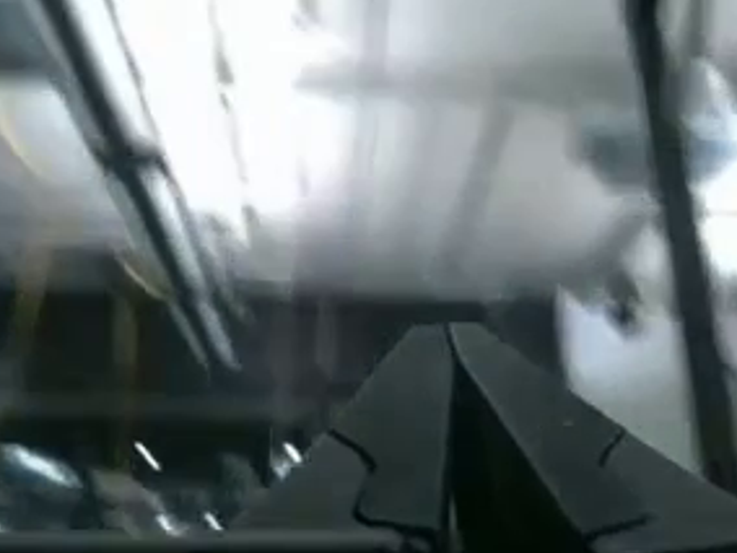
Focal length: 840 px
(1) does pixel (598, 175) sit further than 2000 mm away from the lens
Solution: yep
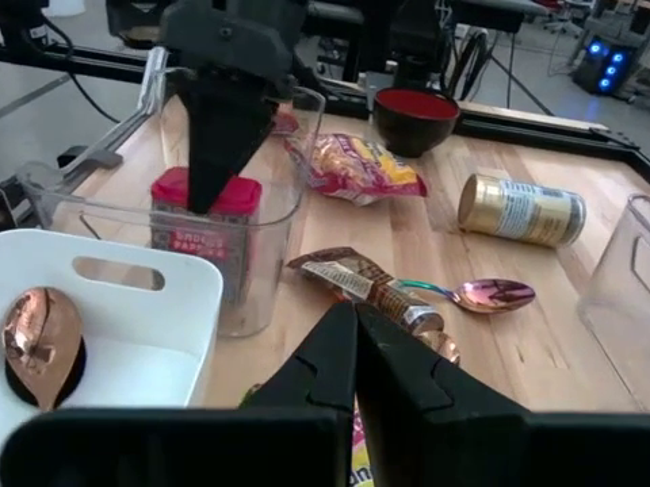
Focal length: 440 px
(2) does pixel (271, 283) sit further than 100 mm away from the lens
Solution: yep
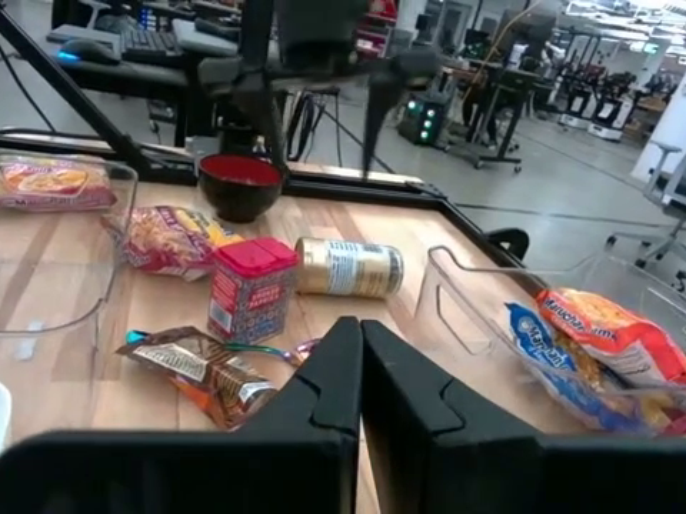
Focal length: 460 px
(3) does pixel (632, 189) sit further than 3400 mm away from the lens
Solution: yep
